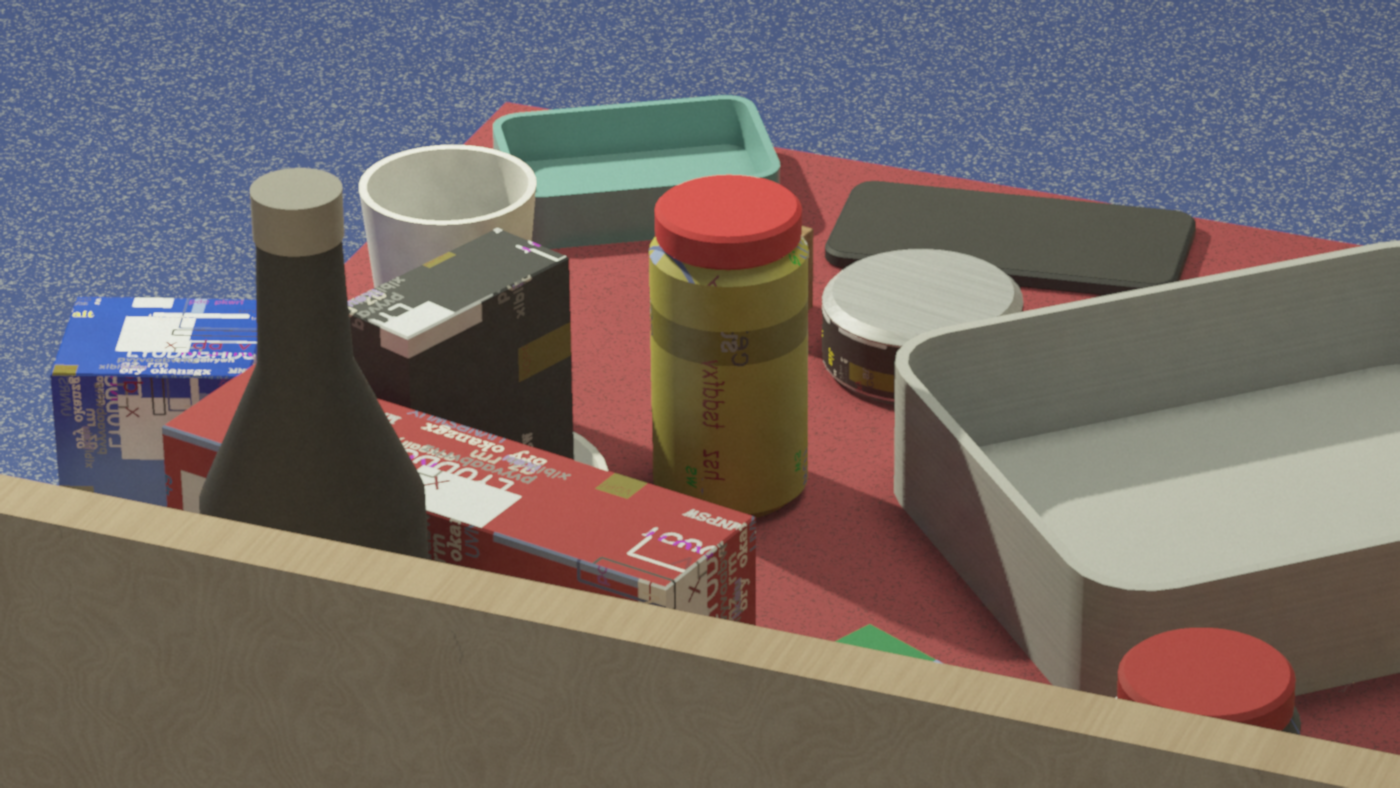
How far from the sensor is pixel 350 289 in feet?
7.353

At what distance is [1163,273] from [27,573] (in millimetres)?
842

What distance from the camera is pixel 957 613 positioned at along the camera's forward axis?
1997 millimetres

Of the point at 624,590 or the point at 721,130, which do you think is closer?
the point at 624,590

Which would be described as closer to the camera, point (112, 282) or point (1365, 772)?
point (1365, 772)

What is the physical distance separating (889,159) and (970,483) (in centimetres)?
226.8

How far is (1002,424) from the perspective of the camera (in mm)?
2106

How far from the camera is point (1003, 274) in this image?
2.172 m

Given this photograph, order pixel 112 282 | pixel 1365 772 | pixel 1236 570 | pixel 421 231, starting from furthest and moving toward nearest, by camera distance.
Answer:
pixel 112 282 → pixel 421 231 → pixel 1236 570 → pixel 1365 772

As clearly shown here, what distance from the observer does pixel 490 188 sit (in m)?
2.116

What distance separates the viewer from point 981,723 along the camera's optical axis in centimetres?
139.1

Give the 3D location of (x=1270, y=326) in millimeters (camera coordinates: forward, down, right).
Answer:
(2134, -28, 238)

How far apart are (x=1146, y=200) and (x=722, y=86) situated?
412mm

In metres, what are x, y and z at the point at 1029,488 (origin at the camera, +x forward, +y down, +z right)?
(2.076, 0.038, 0.134)

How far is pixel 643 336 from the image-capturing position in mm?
2200

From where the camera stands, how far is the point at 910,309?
2.145 meters
